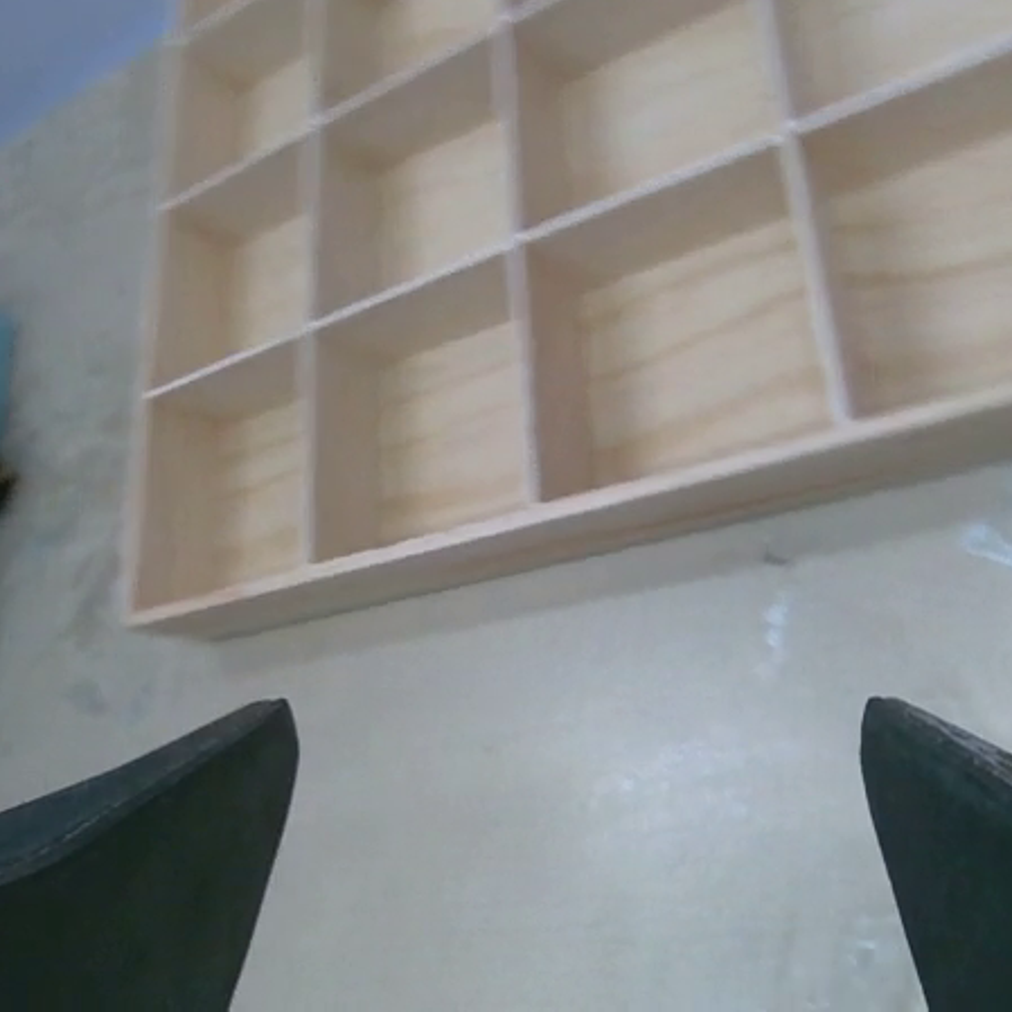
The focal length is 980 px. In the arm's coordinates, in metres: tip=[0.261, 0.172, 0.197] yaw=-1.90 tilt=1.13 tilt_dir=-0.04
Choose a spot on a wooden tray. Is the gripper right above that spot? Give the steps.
Wooden tray: at (697, 228)
Where the gripper would land: (895, 761)
Gap right in the image: about -0.049 m
Gap up in the image: about 0.195 m
Image right, in the arm's axes = (cos(yaw), sin(yaw)) = (cos(-1.90), sin(-1.90)) = (-0.323, -0.946)
Image up, in the arm's axes = (-sin(yaw), cos(yaw)) = (0.946, -0.323)
Move = gap right * image right + gap up * image up = -0.049 * (-0.323, -0.946) + 0.195 * (0.946, -0.323) = (0.200, -0.017) m
Goal = tip + move = (0.261, 0.172) + (0.200, -0.017) = (0.461, 0.155) m
Length of the move = sqrt(0.200^2 + (-0.017)^2) = 0.201 m
Lined up (within 0.02 m)? 0.201 >= 0.02, so no
